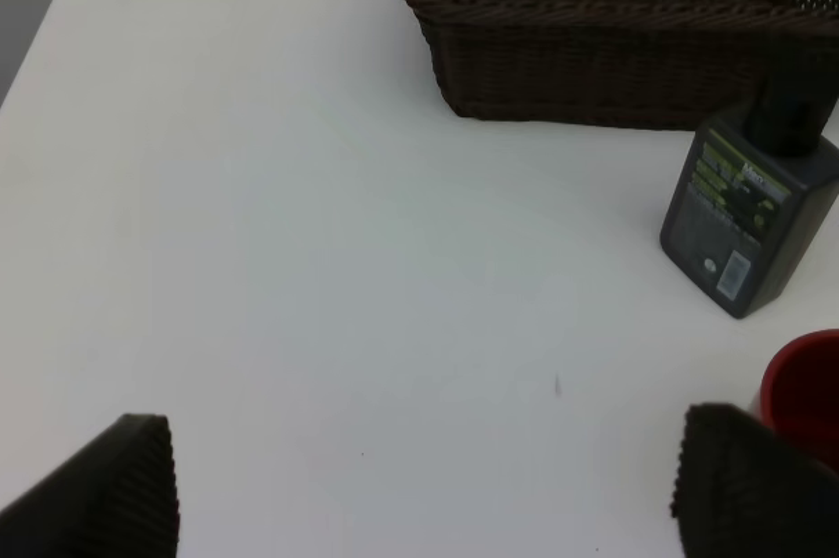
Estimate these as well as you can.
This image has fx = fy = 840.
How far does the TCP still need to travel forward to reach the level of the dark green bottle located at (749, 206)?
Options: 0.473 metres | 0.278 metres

0.278 metres

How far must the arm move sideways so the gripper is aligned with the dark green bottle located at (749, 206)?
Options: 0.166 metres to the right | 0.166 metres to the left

0.166 metres to the right

